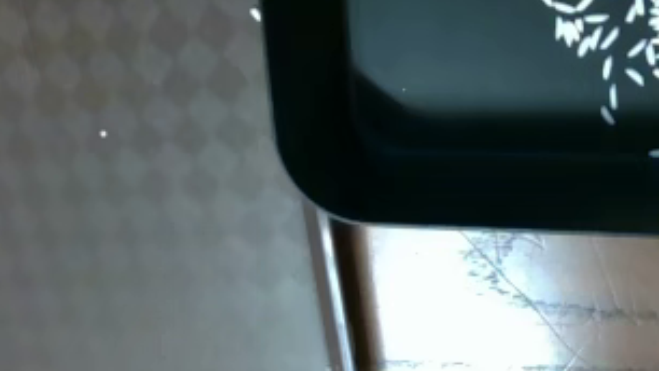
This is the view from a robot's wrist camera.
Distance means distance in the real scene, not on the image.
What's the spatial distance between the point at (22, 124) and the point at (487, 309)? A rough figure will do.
~18 cm
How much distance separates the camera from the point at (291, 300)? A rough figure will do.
I'd estimate 26 cm.
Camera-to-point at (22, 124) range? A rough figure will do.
Somewhere near 27 cm.
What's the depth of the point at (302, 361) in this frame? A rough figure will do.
Maybe 27 cm.
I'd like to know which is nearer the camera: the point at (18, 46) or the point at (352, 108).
The point at (352, 108) is closer.
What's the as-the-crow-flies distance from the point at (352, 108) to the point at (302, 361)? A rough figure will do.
Roughly 10 cm.
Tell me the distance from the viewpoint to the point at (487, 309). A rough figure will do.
The point at (487, 309) sits about 24 cm away.
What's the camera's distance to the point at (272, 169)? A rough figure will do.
About 24 cm from the camera.
